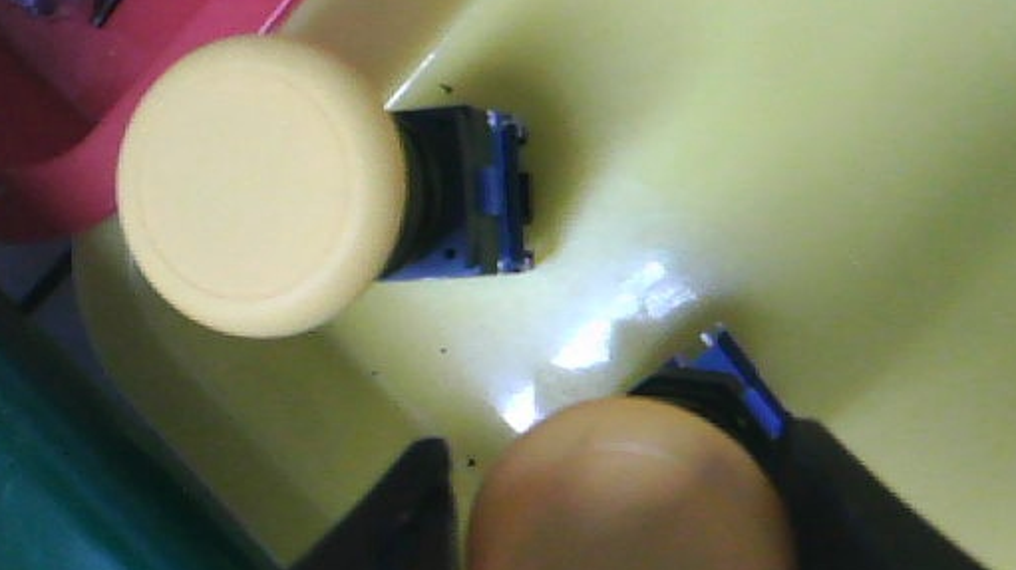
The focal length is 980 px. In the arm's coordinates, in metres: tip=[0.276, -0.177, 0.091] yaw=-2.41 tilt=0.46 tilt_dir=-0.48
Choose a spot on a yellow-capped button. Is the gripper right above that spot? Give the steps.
Yellow-capped button: at (631, 565)
Where the gripper would land: (629, 509)
Gap right in the image ≈ 0.003 m
Gap up in the image ≈ -0.003 m
Image right, in the arm's axes = (cos(yaw), sin(yaw)) = (cos(-2.41), sin(-2.41)) = (-0.744, -0.668)
Image up, in the arm's axes = (-sin(yaw), cos(yaw)) = (0.668, -0.744)
Move = gap right × image right + gap up × image up = 0.003 × (-0.744, -0.668) + (-0.003) × (0.668, -0.744) = (-0.004, 0.000) m
New position = tip + move = (0.276, -0.177) + (-0.004, 0.000) = (0.272, -0.177) m
Length of the move = √((-0.004)² + 0.000²) = 0.004 m
Lined up (within 0.02 m)? 0.004 < 0.02, so yes
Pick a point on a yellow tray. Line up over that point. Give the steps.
Yellow tray: at (929, 86)
Where the gripper would land: (629, 509)
Gap right in the image ≈ 0.046 m
Gap up in the image ≈ 0.065 m
Image right, in the arm's axes = (cos(yaw), sin(yaw)) = (cos(-2.41), sin(-2.41)) = (-0.744, -0.668)
Image up, in the arm's axes = (-sin(yaw), cos(yaw)) = (0.668, -0.744)
Move = gap right × image right + gap up × image up = 0.046 × (-0.744, -0.668) + 0.065 × (0.668, -0.744) = (0.009, -0.079) m
New position = tip + move = (0.276, -0.177) + (0.009, -0.079) = (0.285, -0.256) m
Length of the move = √(0.009² + (-0.079)²) = 0.080 m
Lined up already (within 0.02 m)? 0.080 ≥ 0.02, so no
